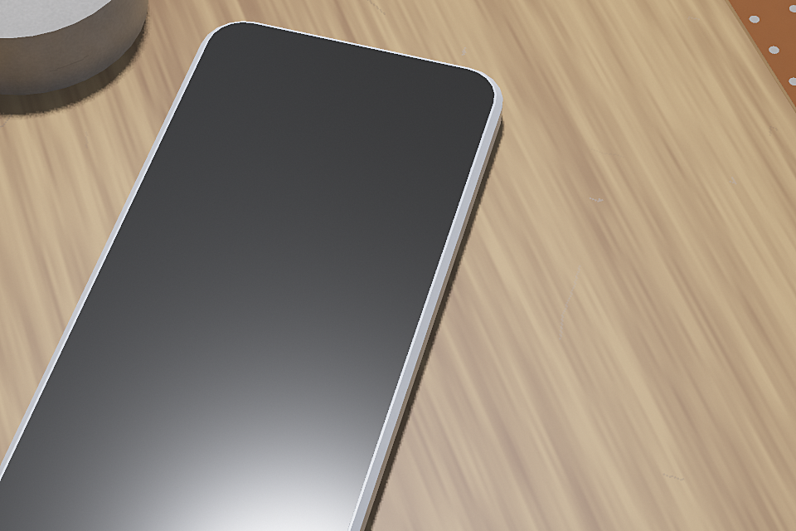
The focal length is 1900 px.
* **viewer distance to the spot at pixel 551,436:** 386 millimetres
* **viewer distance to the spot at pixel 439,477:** 380 millimetres
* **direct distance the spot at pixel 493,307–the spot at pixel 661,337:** 36 millimetres
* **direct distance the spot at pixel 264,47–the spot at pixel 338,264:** 65 millimetres
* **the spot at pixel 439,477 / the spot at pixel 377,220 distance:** 61 millimetres
